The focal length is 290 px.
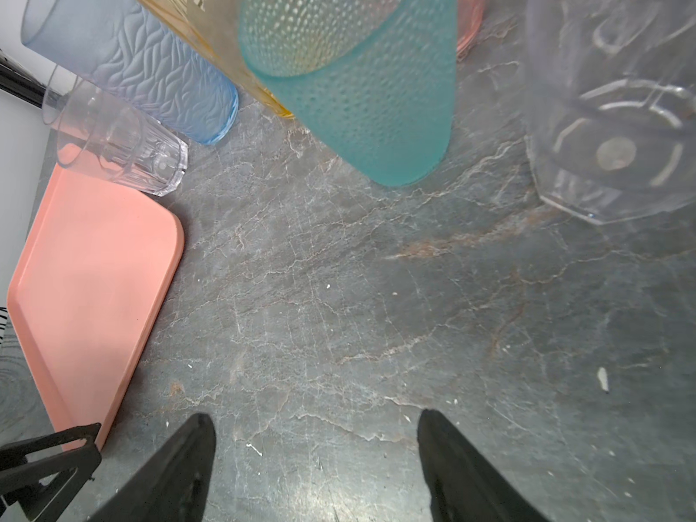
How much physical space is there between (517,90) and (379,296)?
0.14m

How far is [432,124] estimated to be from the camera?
0.14m

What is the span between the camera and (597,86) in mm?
164

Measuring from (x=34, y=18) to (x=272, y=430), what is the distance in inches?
12.29

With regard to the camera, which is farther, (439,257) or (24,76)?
(24,76)

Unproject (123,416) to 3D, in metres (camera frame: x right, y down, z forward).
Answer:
(-0.225, 0.146, 0.269)

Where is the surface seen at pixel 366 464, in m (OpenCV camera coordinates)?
(0.010, 0.111, 0.173)

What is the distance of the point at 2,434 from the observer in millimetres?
379

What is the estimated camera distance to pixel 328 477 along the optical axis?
0.18 metres

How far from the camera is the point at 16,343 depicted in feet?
1.35

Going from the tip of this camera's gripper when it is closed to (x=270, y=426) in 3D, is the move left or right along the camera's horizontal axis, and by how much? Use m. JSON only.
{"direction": "left", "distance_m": 0.043}

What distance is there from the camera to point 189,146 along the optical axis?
0.30m

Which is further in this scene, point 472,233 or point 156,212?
point 156,212

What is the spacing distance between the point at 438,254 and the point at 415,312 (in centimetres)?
3.5

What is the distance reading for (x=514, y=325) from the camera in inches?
6.25

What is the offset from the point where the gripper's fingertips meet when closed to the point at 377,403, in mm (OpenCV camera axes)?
(28, 29, 83)

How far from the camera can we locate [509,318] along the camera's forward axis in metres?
0.16

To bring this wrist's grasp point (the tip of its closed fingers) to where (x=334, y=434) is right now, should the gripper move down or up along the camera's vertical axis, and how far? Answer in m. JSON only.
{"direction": "down", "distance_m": 0.052}

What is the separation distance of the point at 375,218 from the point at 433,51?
0.10 meters

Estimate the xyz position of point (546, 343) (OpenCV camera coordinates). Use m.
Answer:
(0.094, 0.037, 0.153)

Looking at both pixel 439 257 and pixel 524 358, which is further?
pixel 439 257

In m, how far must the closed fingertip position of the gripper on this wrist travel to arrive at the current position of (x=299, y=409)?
0.11

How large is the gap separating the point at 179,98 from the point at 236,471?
0.28 m

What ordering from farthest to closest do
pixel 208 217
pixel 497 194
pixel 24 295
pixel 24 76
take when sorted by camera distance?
1. pixel 24 76
2. pixel 24 295
3. pixel 208 217
4. pixel 497 194

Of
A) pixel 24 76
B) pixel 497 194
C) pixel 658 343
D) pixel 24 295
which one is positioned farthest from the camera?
pixel 24 76

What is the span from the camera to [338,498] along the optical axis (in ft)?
0.58

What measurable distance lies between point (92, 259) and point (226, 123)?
0.25 metres
